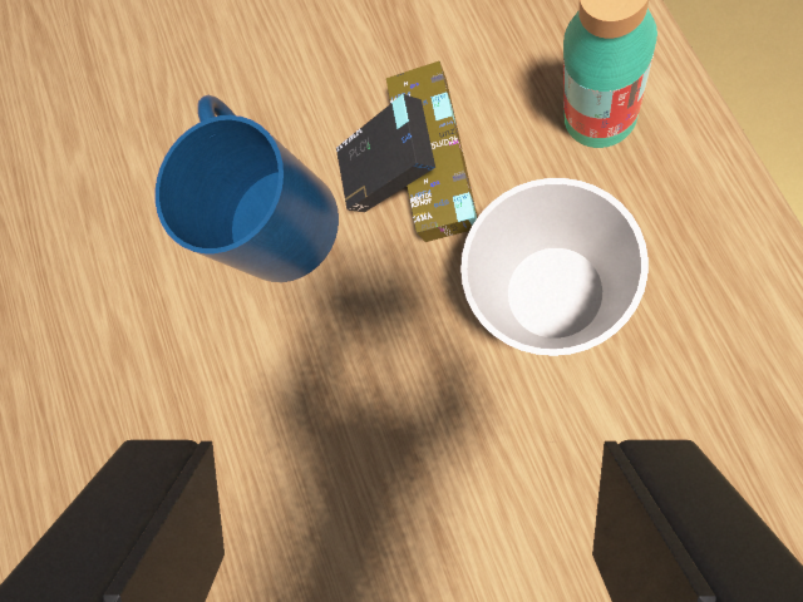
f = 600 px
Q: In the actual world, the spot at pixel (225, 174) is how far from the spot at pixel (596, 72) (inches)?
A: 9.5
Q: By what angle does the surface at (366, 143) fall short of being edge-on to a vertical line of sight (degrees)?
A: 56
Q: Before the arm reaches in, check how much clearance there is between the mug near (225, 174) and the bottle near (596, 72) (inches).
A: 6.3
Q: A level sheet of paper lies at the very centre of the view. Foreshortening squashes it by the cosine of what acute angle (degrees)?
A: 18
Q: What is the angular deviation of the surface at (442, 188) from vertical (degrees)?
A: 90
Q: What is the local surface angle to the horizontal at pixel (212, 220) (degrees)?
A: 90
